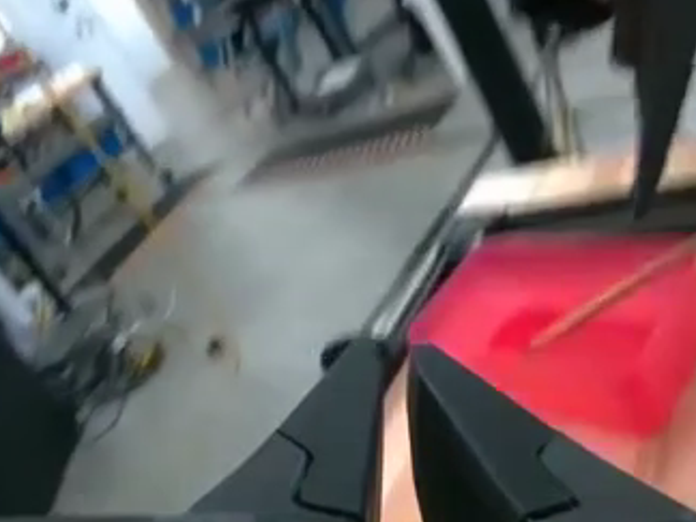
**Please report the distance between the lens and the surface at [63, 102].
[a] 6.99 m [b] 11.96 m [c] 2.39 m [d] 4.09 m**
d

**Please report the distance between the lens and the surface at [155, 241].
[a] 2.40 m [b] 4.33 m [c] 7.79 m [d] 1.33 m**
b

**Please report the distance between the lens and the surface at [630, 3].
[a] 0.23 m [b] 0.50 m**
a

